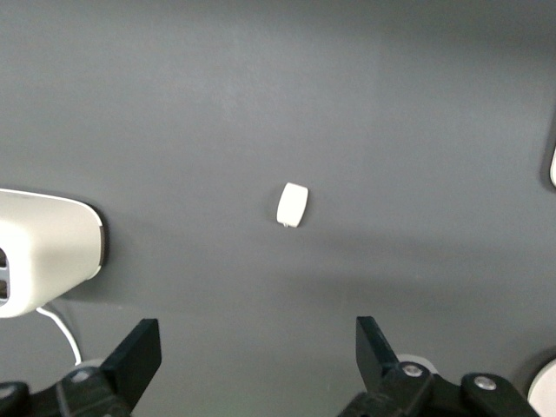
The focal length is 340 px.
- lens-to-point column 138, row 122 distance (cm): 51.6
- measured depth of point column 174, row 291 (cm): 56.9
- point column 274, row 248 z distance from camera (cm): 54.2
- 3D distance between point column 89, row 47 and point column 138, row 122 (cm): 12.9
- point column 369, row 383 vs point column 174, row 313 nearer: point column 369, row 383
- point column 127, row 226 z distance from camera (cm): 55.1
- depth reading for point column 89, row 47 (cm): 49.8
